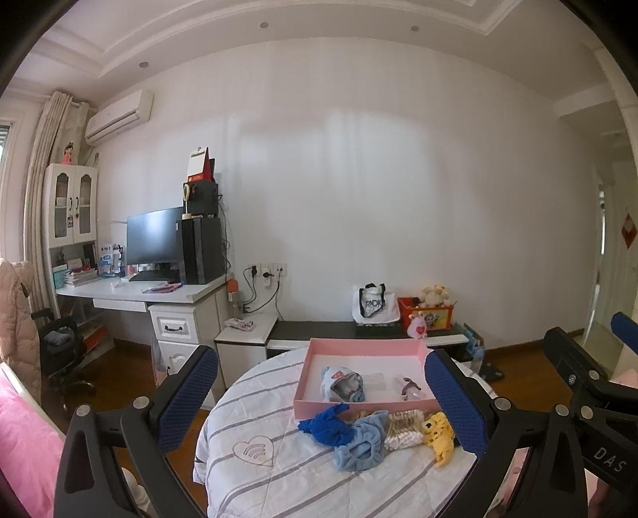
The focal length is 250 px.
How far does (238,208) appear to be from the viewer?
1747 mm

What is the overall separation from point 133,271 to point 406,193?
2.434m

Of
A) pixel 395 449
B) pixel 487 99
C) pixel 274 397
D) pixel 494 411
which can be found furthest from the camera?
pixel 487 99

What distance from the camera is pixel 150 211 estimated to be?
5.887 ft

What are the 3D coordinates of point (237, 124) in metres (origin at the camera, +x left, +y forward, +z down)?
(0.694, 1.620, -1.238)

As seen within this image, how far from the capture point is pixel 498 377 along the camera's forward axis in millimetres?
1598

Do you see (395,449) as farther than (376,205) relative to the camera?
No

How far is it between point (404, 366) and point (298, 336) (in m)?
1.094

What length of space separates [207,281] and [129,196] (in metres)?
1.384

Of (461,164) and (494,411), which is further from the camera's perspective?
(461,164)

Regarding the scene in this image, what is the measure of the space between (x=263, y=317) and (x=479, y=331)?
1793 mm

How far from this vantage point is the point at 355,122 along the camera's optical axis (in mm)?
1586

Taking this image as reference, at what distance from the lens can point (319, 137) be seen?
1621 mm

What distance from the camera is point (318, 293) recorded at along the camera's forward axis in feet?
6.052

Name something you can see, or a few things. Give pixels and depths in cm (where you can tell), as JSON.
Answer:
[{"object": "yellow spotted knit toy", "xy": [439, 434], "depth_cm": 33.8}, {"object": "office chair", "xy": [60, 355]}, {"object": "white desk", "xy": [132, 293], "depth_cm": 132.2}, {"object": "light blue scrunchie", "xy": [361, 446], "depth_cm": 34.2}, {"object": "pink tray", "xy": [423, 353]}, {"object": "white striped cloth", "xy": [303, 478], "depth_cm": 29.3}]

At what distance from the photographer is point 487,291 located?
179.4cm

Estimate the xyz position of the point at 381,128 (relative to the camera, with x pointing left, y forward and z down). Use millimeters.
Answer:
(-407, 1586, -1127)

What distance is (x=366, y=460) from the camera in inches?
12.64
